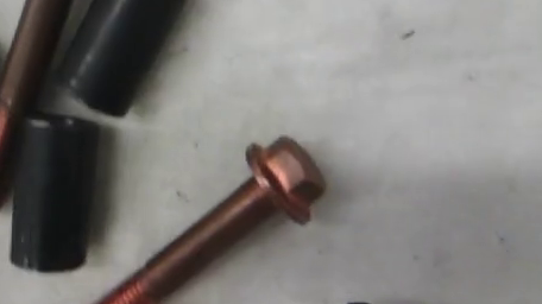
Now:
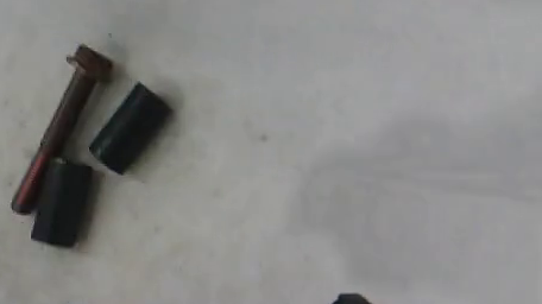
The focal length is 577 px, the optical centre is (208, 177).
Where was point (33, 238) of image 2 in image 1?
[15, 261]
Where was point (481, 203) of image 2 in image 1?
out of view
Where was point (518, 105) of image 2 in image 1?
out of view
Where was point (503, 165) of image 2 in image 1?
out of view
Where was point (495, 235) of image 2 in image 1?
out of view
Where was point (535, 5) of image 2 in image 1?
out of view
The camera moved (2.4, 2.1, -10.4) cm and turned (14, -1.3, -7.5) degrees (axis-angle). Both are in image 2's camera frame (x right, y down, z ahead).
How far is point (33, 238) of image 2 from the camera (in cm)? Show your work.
Same point in image 1: (15, 261)
Lens distortion: small
Without the rotation = (15, 261) rotated by (-14, 1.3, 7.5) degrees = (-2, 384)
Shift in y = 384 - 238 = 146 px
Pixels from centre = 384 - 177 = 207 px
Depth = (focal length · move down - pixels from centre · move ahead) / shift = (577 · 2.1 - 207 · (-10.4)) / 146 = (1211.7 - (-2152.8)) / 146 = 3364.5 / 146 = 23.0 cm
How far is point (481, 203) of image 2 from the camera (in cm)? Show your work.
Same point in image 1: out of view, so can't triangulate
Estimated depth ≈ 20.5 cm
